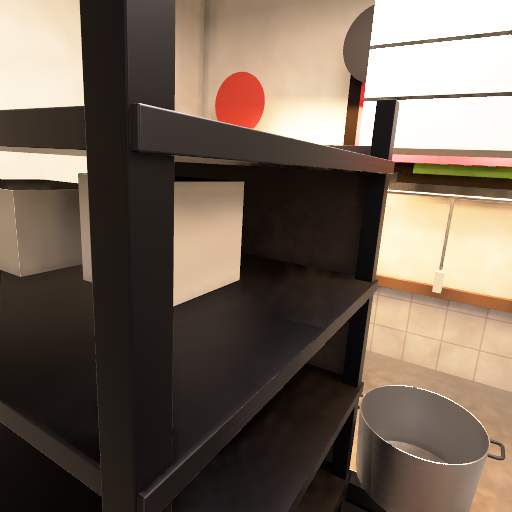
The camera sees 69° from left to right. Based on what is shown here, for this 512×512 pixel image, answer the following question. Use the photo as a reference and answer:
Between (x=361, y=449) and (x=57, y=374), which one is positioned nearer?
(x=57, y=374)

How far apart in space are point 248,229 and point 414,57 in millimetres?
745

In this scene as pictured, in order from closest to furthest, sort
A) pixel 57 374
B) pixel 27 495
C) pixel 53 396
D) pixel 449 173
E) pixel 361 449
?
pixel 53 396 < pixel 57 374 < pixel 27 495 < pixel 361 449 < pixel 449 173

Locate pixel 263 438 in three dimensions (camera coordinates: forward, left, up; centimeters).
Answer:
(80.0, -1.6, -39.3)

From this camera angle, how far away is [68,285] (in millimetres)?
788

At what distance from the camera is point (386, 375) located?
1782mm

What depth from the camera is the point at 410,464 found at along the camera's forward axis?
983mm

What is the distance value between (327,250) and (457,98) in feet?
2.03

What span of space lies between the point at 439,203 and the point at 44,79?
6.713 ft

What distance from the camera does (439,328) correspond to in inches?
79.05

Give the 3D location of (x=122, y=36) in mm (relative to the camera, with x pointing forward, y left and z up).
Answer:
(225, 81, 133)

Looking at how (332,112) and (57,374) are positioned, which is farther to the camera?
(332,112)

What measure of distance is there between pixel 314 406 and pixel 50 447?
2.227 feet

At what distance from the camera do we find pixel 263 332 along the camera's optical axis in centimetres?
61.8

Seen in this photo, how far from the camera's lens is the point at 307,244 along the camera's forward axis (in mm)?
1060

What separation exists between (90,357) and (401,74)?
1.20m

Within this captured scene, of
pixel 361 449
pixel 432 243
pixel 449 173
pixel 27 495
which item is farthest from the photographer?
pixel 432 243

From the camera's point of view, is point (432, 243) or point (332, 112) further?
point (332, 112)

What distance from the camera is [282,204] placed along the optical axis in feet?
3.54

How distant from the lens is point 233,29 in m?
2.44

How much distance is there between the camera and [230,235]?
0.78m

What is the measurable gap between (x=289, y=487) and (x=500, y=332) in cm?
166.0

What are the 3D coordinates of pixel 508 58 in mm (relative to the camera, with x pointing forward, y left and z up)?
(1041, -707, 553)
